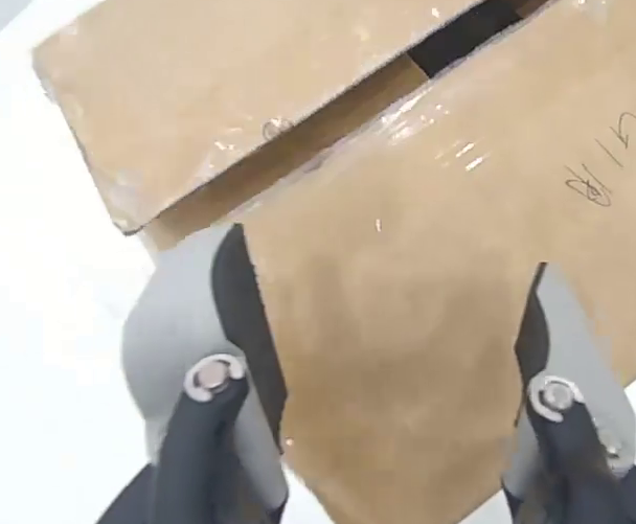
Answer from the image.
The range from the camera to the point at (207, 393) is 8.6 centimeters.
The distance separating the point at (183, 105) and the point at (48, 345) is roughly 25.2 centimeters.
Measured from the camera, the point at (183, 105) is 18.9 centimeters away.
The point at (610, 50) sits 16.9 centimeters from the camera.
